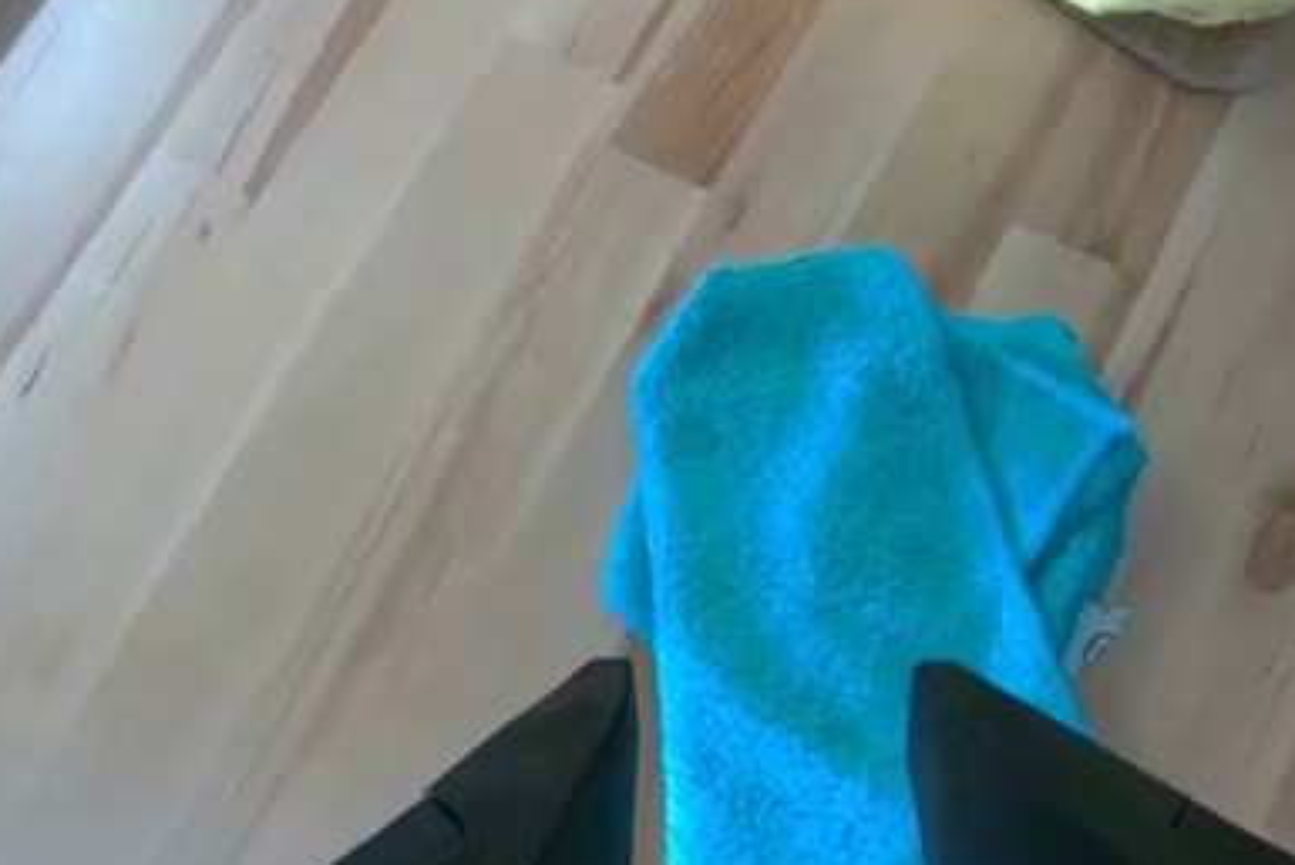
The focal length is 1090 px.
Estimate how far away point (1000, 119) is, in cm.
34.3
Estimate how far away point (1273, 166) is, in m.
0.331
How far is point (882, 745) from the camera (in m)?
0.279
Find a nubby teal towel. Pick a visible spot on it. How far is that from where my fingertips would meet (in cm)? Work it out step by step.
Where the fingertips would meet: at (788, 719), depth ~ 11.0 cm
Nubby teal towel: at (893, 456), depth ~ 29.5 cm
Ahead = object depth - fingertip depth = 29.5 - 11.0 = 18.5 cm
Right of the fingertips ~ 4.6 cm
Down from the fingertips ~ -3.9 cm
Straight-line distance = sqrt(ahead**2 + right**2 + down**2) = sqrt(18.5**2 + 4.6**2 + (-3.9)**2) = 19.5 cm
